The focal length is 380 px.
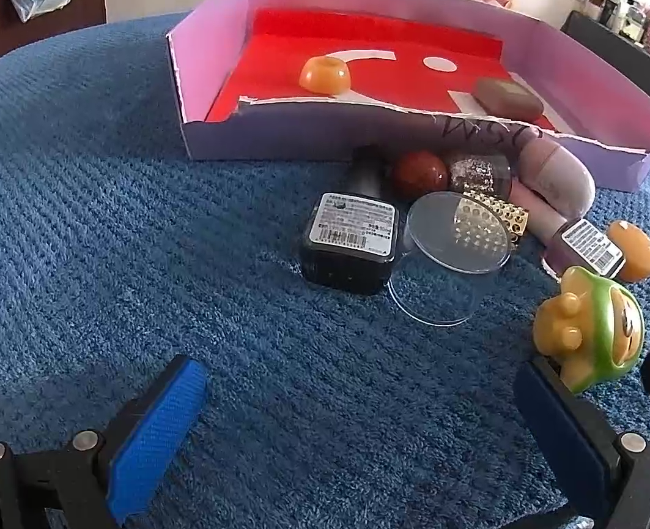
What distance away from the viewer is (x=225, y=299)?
0.441 ft

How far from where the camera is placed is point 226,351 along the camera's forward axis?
122 millimetres

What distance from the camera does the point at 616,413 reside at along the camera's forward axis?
0.109 meters

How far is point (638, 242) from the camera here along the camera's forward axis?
0.495 feet

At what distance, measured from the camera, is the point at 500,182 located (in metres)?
0.164

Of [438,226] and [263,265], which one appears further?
[263,265]

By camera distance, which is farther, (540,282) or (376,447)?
(540,282)

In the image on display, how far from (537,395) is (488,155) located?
0.400 feet

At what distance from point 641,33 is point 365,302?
5.938 feet

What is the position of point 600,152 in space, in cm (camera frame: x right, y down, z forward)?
(16.4, -6.7, 17.5)

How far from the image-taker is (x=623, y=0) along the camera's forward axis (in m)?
0.881

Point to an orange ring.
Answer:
(326, 75)

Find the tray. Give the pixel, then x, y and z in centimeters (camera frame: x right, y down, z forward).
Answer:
(300, 141), at (-1.2, -5.9, 17.4)

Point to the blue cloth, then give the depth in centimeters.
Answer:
(129, 254), 14.4 centimeters

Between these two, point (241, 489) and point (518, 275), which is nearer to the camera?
point (241, 489)

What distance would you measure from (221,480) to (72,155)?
19.7cm

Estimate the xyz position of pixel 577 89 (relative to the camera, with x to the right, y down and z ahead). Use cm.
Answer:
(23.2, -16.3, 26.6)

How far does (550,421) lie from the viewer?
79mm

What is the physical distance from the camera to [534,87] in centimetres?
31.6

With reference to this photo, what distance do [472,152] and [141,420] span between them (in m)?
0.174
